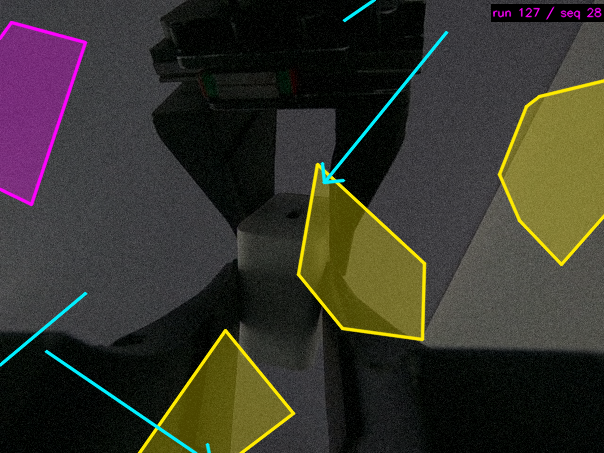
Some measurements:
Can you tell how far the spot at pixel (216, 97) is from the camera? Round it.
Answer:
around 11cm
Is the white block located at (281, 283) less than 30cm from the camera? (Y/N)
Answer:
Y
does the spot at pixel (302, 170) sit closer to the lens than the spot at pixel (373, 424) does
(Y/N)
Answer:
N
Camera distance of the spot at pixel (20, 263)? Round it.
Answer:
around 70cm
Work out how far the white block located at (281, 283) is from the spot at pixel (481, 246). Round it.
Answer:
around 51cm
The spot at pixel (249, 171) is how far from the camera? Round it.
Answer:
around 14cm
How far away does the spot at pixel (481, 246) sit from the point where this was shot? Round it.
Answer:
around 56cm
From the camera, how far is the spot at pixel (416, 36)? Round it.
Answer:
around 9cm
